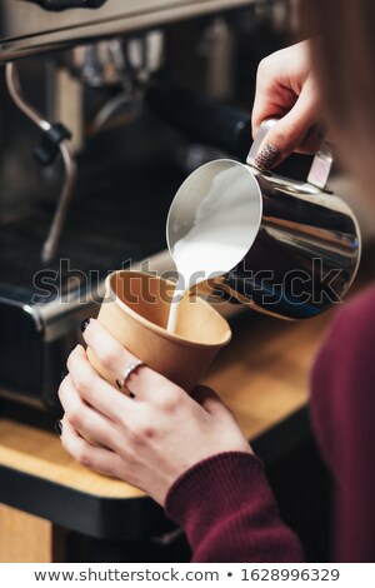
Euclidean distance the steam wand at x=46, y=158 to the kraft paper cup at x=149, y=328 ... 31 centimetres
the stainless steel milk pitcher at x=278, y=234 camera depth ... 94 centimetres
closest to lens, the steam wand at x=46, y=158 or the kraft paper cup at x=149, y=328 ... The kraft paper cup
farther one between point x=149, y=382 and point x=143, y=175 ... Point x=143, y=175
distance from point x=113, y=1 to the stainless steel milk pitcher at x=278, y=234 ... 28 centimetres
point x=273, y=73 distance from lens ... 101 centimetres
